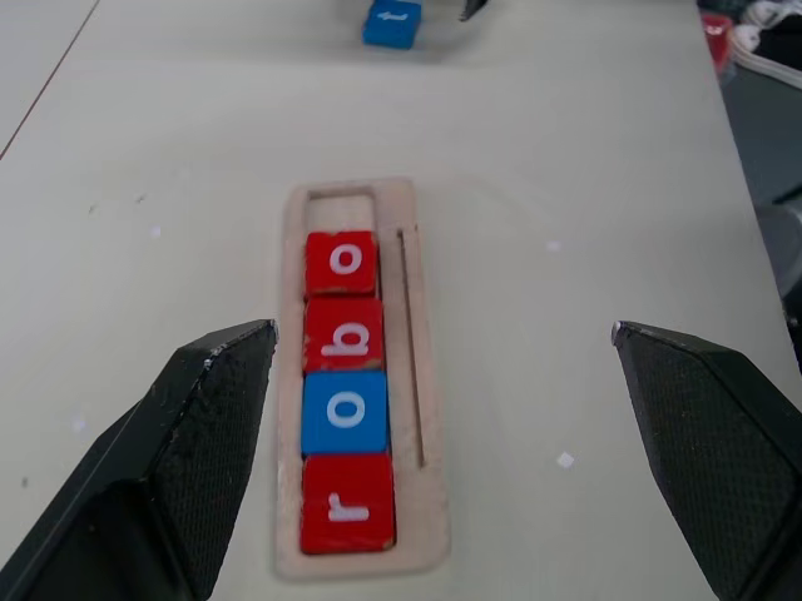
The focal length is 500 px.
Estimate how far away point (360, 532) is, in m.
0.162
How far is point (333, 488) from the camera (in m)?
0.169
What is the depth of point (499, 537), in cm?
16.7
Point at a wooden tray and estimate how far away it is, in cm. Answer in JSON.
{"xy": [380, 205], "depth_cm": 23.5}
